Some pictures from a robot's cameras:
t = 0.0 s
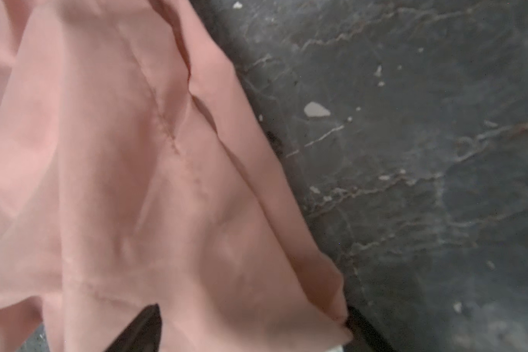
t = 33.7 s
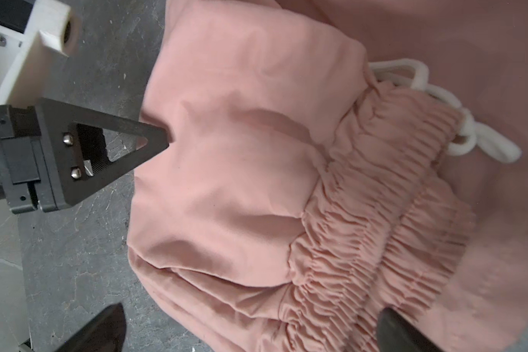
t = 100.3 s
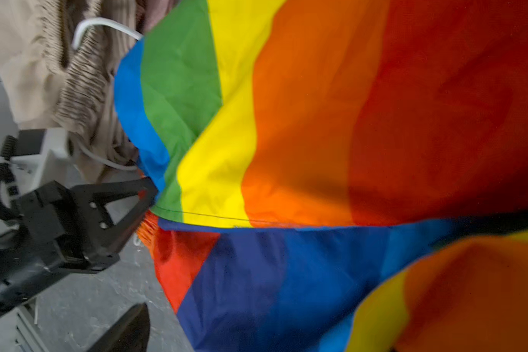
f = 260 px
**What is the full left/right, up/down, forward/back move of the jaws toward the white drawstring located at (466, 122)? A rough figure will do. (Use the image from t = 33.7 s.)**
102 mm to the right / 51 mm up / 56 mm forward

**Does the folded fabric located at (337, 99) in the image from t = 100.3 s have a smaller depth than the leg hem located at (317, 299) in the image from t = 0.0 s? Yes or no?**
No

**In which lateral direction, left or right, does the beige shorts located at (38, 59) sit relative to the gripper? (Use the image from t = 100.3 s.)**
Left

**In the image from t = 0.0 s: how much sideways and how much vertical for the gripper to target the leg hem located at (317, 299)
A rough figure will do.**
23 mm to the right / 7 mm up

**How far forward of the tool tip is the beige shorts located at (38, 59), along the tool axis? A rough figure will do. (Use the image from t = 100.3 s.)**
231 mm

